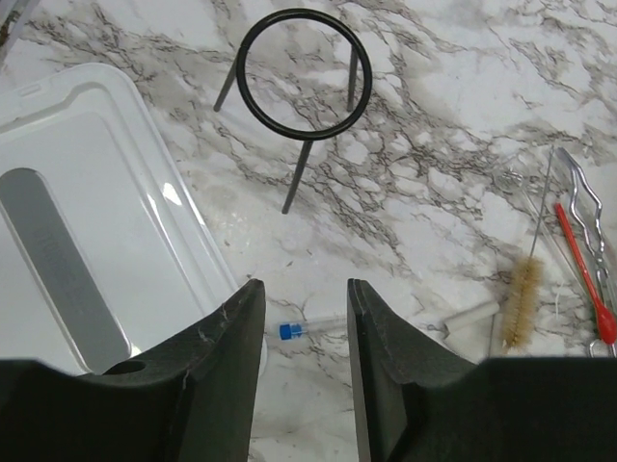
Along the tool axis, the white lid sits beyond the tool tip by 125 mm.
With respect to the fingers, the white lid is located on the left.
